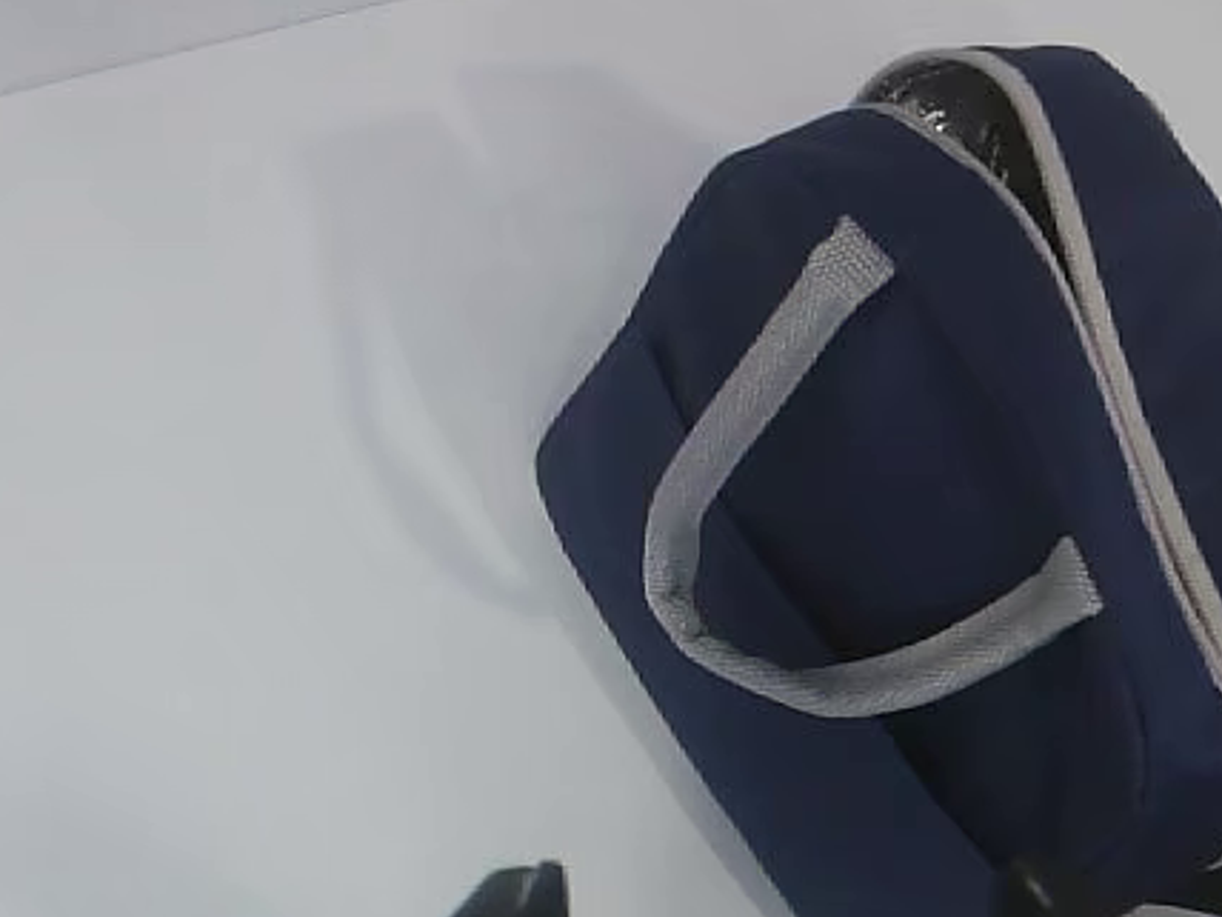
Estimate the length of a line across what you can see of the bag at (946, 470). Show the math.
Actual size ~ 22.7 cm
Edges: (759, 147), (1184, 881)
Apparent size = sqrt((1184 - 759)**2 + (881 - 147)**2) = 848 px
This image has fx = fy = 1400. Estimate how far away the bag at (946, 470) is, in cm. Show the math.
Distance from the camera = focal length * actual size / apparent size = 1400 * 22.7 / 848 = 37.5 cm
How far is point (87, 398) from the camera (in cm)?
51.2
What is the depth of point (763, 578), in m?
0.411
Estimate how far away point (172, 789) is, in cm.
46.8
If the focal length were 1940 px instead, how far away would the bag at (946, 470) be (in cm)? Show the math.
Distance from the camera = focal length * actual size / apparent size = 1940 * 22.7 / 848 = 51.9 cm
